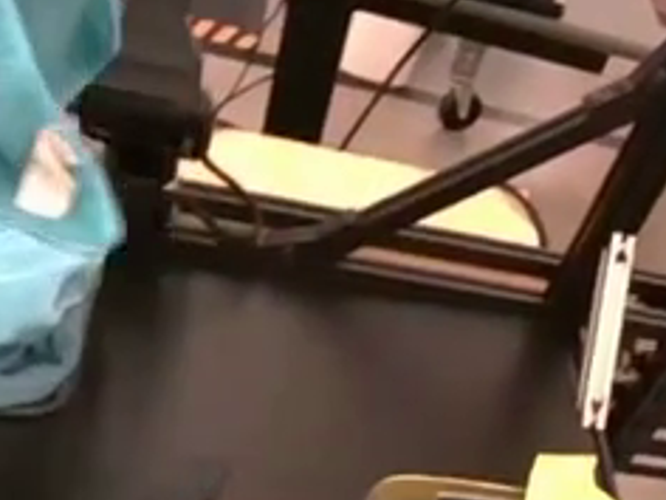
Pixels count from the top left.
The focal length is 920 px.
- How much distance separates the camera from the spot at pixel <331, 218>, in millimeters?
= 753
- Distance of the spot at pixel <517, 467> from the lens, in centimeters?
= 64.2
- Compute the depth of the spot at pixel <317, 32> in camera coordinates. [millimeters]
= 1081
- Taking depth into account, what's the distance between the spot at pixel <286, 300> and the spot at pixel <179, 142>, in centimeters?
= 14.3
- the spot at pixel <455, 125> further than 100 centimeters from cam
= yes
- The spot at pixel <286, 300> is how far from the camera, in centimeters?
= 71.6
